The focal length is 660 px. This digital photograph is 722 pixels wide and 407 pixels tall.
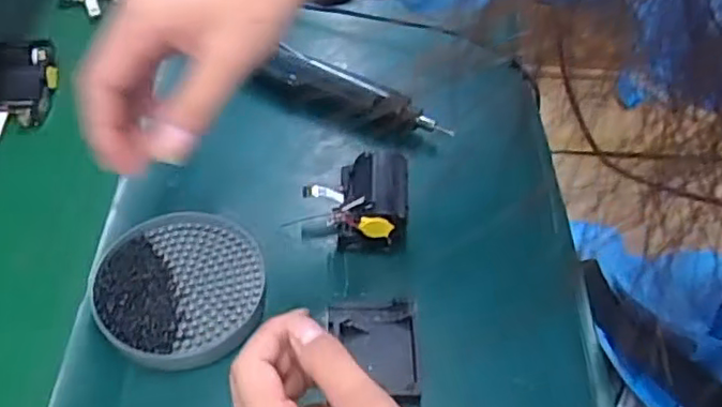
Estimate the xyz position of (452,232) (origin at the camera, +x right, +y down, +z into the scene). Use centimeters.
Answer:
(7.2, 2.3, 52.0)

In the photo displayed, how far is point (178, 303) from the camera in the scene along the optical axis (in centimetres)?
45.1

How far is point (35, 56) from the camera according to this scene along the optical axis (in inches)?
24.00

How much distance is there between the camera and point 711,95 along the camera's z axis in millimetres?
536

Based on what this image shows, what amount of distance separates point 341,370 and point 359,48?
41.1 centimetres

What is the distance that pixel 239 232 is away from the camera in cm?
49.2

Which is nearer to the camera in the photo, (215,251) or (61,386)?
(61,386)

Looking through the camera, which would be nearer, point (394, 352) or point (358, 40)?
point (394, 352)

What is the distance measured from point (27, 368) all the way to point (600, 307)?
50.9cm

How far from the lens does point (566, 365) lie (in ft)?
1.618

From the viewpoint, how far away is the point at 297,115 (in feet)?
1.915

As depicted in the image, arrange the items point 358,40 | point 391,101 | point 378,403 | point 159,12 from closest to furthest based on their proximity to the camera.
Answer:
point 378,403 < point 159,12 < point 391,101 < point 358,40

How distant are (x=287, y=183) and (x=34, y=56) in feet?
0.919

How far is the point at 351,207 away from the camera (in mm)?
488

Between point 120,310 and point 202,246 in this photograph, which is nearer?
point 120,310

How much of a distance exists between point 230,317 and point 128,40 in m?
0.197

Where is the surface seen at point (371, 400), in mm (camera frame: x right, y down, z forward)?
(5, 90, 304)

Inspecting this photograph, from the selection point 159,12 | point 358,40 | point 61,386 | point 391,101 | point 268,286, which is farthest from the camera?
point 358,40

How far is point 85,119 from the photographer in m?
0.347

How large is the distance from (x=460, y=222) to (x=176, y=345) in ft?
0.769

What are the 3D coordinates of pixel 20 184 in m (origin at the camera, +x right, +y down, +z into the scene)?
(-0.284, -0.016, 0.553)

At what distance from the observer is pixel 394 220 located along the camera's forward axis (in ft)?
1.555

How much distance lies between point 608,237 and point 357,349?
35.5 centimetres
